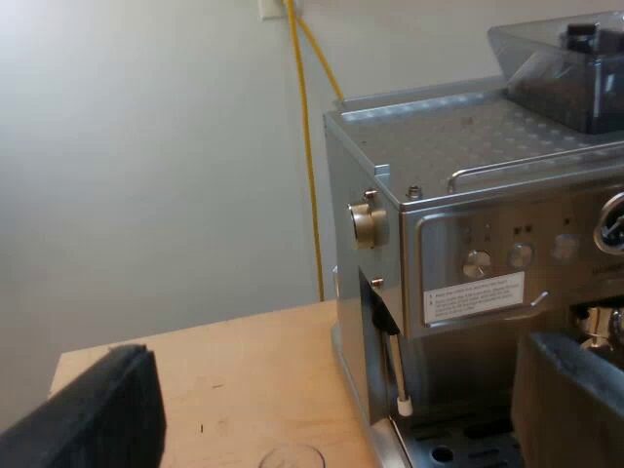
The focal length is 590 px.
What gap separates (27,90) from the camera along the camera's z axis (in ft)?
3.618

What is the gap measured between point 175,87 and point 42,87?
0.239 m

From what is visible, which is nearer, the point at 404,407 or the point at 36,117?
the point at 404,407

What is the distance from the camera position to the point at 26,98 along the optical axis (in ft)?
3.638

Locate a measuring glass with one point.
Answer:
[292, 456]

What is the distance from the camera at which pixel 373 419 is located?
56.4cm

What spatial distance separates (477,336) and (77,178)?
3.037 ft

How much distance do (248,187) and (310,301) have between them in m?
0.332

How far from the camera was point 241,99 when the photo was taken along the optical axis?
119.1cm

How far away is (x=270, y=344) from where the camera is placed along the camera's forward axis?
78.2 cm

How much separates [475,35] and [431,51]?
10.1 cm

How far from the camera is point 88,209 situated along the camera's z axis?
3.989 ft

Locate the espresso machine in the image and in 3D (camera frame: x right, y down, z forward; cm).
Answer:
(468, 196), at (8.8, -3.1, 35.0)

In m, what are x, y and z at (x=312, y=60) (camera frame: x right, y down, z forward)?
(-0.015, -0.377, 1.189)

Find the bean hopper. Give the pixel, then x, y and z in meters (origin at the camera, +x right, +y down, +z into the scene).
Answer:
(570, 68), at (0.176, -0.126, 0.418)

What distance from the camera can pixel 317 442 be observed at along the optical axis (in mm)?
622

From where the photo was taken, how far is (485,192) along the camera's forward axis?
0.351m

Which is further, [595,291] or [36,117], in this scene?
[36,117]

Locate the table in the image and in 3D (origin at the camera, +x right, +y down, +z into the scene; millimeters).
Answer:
(224, 361), at (-122, 144, 759)

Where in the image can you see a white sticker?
(475, 297)

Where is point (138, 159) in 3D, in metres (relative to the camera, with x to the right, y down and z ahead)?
(-0.365, -0.181, 1.197)

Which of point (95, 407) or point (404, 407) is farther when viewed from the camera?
point (404, 407)
